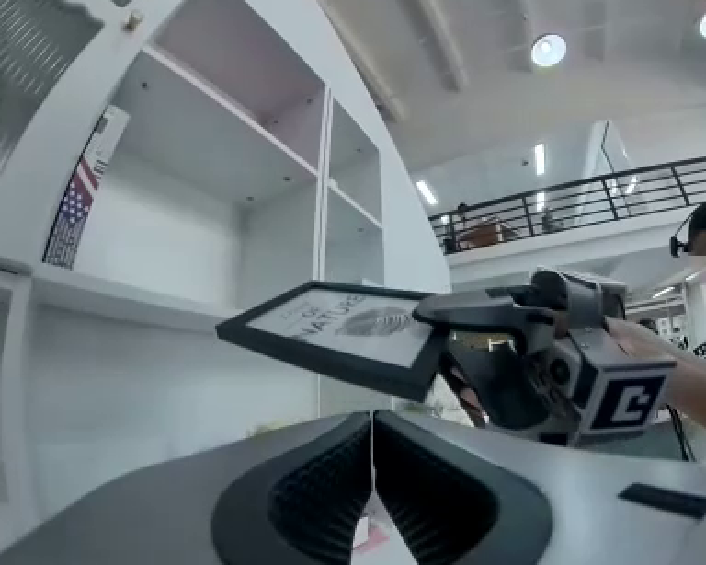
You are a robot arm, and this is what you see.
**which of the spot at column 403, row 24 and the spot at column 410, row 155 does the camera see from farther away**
spot at column 410, row 155

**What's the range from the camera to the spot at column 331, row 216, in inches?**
29.4

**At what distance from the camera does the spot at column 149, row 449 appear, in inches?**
15.8

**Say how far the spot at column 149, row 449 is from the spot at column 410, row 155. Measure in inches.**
239.8

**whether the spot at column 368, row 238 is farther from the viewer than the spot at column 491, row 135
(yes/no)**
no

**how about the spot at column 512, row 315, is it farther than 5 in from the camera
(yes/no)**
yes

